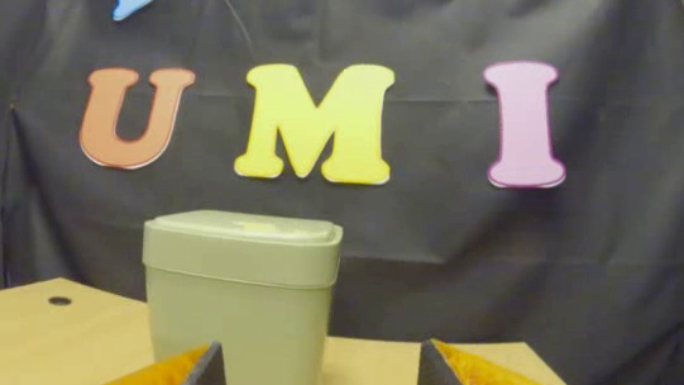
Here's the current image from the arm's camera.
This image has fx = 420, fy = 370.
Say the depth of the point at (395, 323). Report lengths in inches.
About 32.7 in from the camera.
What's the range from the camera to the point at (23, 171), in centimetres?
About 90.1 cm from the camera.
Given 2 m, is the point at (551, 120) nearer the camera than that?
yes
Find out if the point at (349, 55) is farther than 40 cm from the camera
yes
